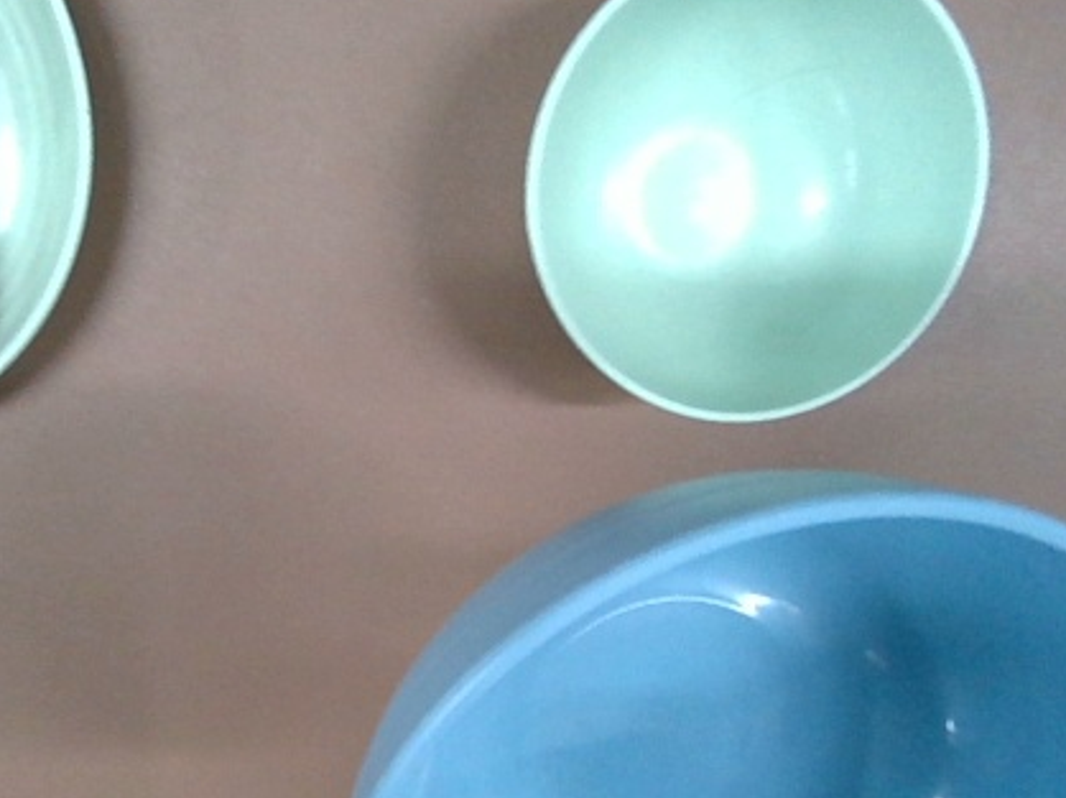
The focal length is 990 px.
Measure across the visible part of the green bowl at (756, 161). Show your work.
Real size: about 13.4 cm
Edges: (529, 174), (988, 174)
Size in pixels = 988 - 529 = 459 px
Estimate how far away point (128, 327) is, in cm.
34.0
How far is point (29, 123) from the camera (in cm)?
30.9
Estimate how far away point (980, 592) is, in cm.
15.0
